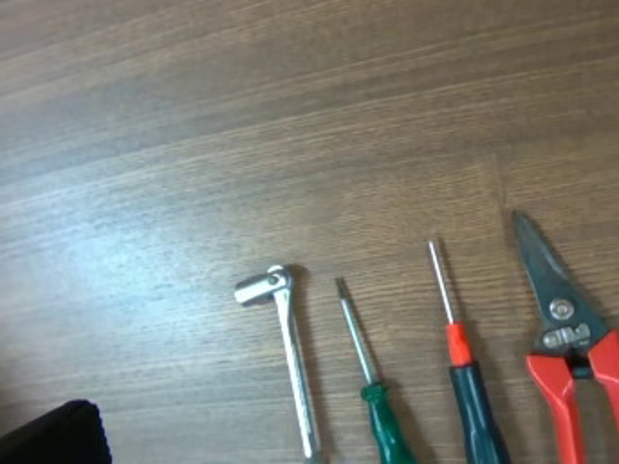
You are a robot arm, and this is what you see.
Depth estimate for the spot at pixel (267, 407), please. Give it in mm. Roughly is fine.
Approximately 369 millimeters

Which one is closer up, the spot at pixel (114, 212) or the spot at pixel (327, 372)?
The spot at pixel (327, 372)

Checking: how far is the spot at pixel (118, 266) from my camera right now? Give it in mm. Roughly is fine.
Approximately 412 millimeters

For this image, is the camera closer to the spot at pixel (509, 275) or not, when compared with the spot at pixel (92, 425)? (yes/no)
No

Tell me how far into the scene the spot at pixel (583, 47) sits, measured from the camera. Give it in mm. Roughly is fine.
Approximately 310 millimeters

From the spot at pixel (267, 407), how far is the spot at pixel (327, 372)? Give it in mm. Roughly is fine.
Approximately 45 millimeters

